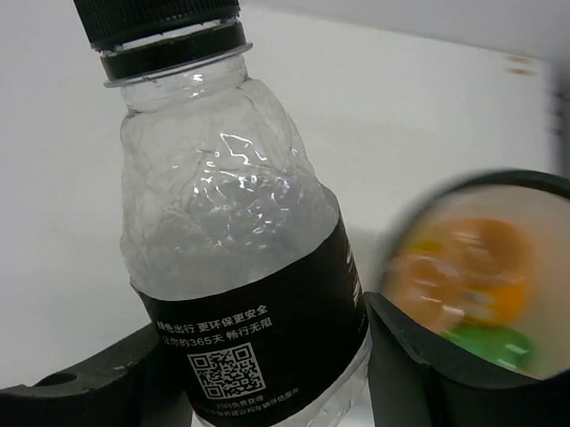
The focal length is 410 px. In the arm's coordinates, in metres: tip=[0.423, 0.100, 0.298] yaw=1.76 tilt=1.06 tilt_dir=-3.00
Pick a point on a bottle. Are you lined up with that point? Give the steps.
Bottle: at (236, 252)
Going straight down, the gripper lands at: (281, 299)
Error right in the picture ~ -0.014 m
Error up in the picture ~ 0.006 m
Picture right, in the arm's axes = (cos(yaw), sin(yaw)) = (cos(1.76), sin(1.76)) = (-0.188, 0.982)
Picture up, in the arm's axes = (-sin(yaw), cos(yaw)) = (-0.982, -0.188)
Move = error right * picture right + error up * picture up = -0.014 * (-0.188, 0.982) + 0.006 * (-0.982, -0.188) = (-0.003, -0.015) m
Goal = tip + move = (0.423, 0.100) + (-0.003, -0.015) = (0.420, 0.085) m
Length of the move = sqrt((-0.003)**2 + (-0.015)**2) = 0.015 m
Lined up (within 0.02 m)? 0.015 < 0.02, so yes
